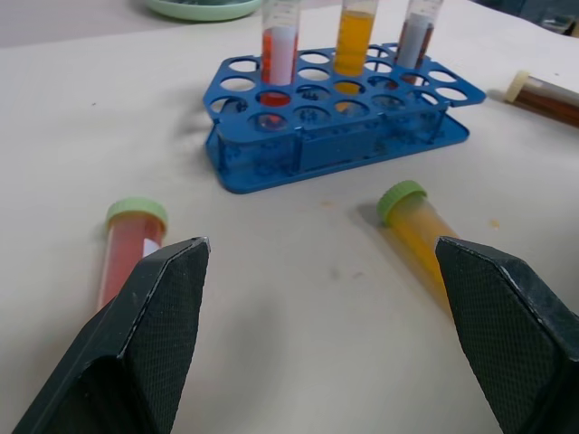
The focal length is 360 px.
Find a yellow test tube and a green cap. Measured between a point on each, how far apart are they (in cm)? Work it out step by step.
Yellow test tube: at (404, 208), depth ≈ 22.7 cm
Green cap: at (403, 189), depth ≈ 23.1 cm
Gap across the image ≈ 1.2 cm
Depth gap = 23.1 − 22.7 = 0.4 cm
Straight-line distance = √(gap across the image² + depth gap²) = √(1.2² + 0.4²) = 1.3 cm
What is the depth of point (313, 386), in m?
0.161
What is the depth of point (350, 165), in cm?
28.3
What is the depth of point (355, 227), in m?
0.238
